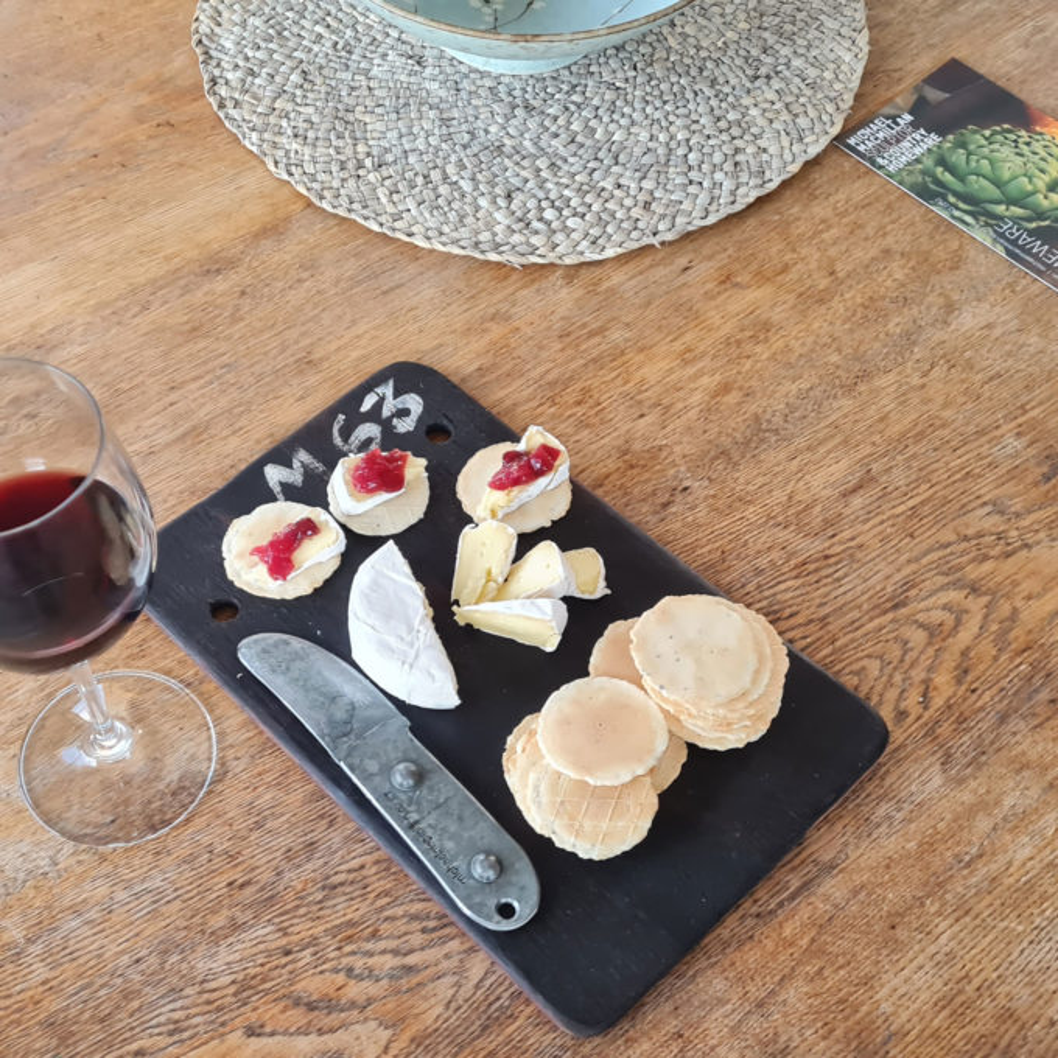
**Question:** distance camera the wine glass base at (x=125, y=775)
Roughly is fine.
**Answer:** 29 in or so.

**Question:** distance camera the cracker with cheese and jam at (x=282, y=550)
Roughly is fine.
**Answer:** 30 in or so.

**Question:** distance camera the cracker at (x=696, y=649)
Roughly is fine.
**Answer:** 28 in or so.

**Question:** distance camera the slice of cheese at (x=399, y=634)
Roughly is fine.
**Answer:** 29 in or so.

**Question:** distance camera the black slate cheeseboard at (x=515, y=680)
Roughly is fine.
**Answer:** 30 in or so.

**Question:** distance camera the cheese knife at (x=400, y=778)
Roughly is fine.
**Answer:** 28 in or so.

